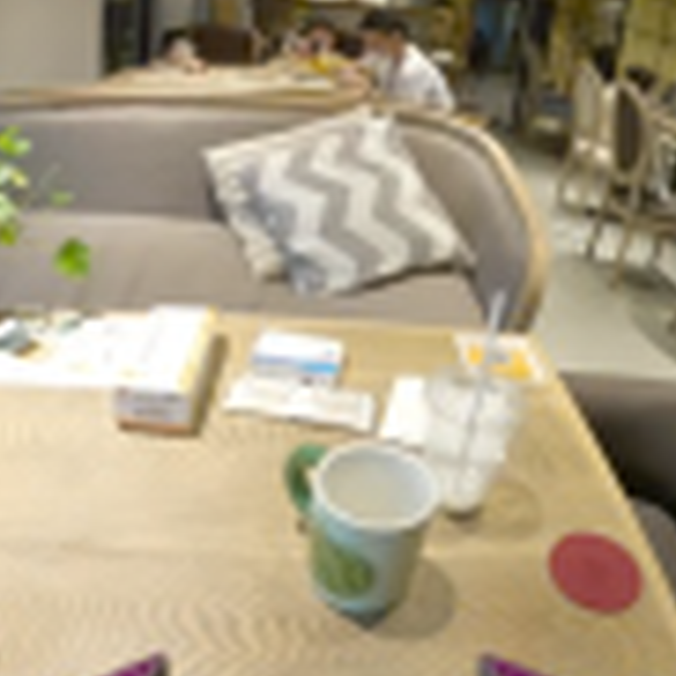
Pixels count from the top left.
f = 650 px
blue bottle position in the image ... Not in this picture.
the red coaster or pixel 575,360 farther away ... pixel 575,360
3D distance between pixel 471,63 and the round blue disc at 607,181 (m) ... Not visible.
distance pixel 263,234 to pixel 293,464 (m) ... 1.0
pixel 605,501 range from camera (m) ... 0.6
